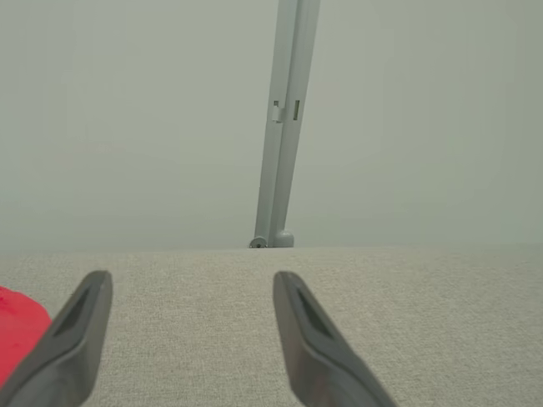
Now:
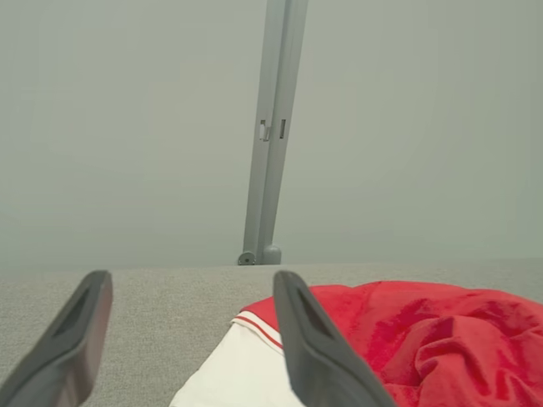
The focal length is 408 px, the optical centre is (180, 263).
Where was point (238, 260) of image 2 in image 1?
[250, 244]
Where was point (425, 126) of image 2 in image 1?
[445, 106]
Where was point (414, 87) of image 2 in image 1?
[434, 65]
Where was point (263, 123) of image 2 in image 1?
[277, 105]
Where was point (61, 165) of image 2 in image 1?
[70, 147]
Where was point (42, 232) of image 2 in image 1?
[52, 215]
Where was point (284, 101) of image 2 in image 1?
[299, 80]
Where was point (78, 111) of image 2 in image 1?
[88, 91]
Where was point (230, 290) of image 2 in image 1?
[240, 271]
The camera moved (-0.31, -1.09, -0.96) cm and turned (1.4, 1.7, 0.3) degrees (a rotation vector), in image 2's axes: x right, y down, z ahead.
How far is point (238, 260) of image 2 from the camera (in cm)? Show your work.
Match in image 1: (250, 244)
Lens distortion: small
Corrected for the turn = (250, 244) rotated by (-1.4, -1.7, -0.3) degrees = (237, 254)
Parallax in y = 254 - 260 = -6 px, too small to triangulate
Depth: about 85.1 cm
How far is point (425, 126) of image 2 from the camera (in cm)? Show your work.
Match in image 1: (445, 106)
Lens distortion: small
Corrected for the turn = (445, 106) rotated by (-1.4, -1.7, -0.3) degrees = (425, 119)
Parallax in y = 119 - 126 = -7 px, too small to triangulate
Depth: about 77.9 cm
